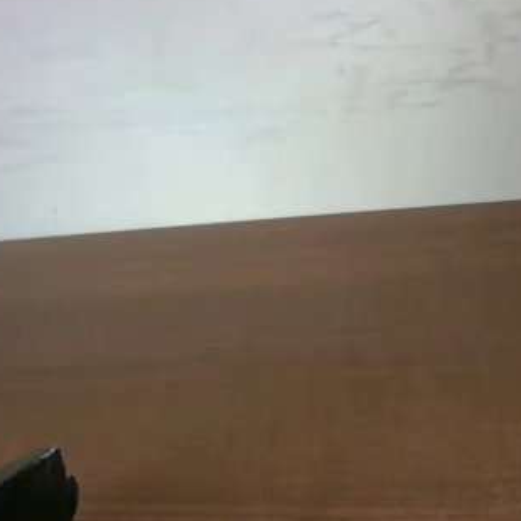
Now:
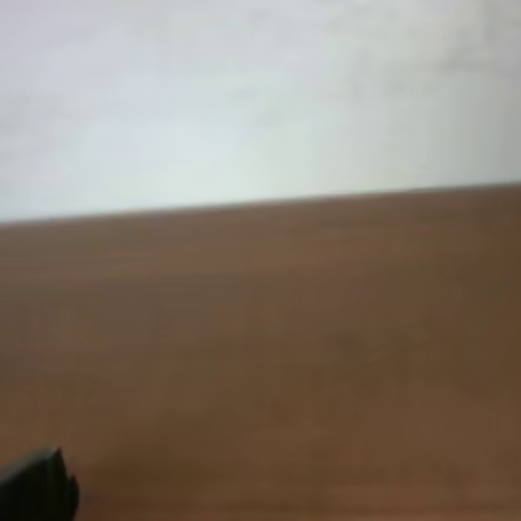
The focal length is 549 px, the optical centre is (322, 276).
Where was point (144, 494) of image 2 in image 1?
[126, 514]
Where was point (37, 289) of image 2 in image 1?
[28, 304]
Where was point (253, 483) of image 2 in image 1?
[245, 501]
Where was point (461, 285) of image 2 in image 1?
[467, 299]
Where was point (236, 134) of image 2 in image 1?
[237, 149]
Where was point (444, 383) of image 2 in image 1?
[451, 397]
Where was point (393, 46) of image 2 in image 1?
[395, 60]
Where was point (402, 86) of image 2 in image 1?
[404, 101]
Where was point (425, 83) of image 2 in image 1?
[428, 98]
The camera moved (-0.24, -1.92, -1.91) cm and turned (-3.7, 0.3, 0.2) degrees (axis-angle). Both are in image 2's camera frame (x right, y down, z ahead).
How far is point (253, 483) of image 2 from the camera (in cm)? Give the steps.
Same point in image 1: (245, 501)
Lens distortion: small
Without the rotation = (245, 501) rotated by (3.7, -0.3, -0.2) degrees = (245, 461)
Shift in y = 461 - 483 = -22 px
Pixels from centre = 461 - 276 = 185 px
Depth = (focal length * move down - pixels from centre * move ahead) / shift = (549 * (-1.92) - 185 * (-1.91)) / (-22) = (-1054.08 - (-353.35)) / (-22) = -700.73 / (-22) = 31.9 cm
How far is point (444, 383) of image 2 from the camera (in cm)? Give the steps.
Same point in image 1: (451, 397)
Lens distortion: small
Without the rotation = (451, 397) rotated by (3.7, -0.3, -0.2) degrees = (447, 360)
Shift in y = 360 - 383 = -23 px
Pixels from centre = 360 - 276 = 84 px
Depth = (focal length * move down - pixels from centre * move ahead) / shift = (549 * (-1.92) - 84 * (-1.91)) / (-23) = (-1054.08 - (-160.44)) / (-23) = -893.64 / (-23) = 38.9 cm
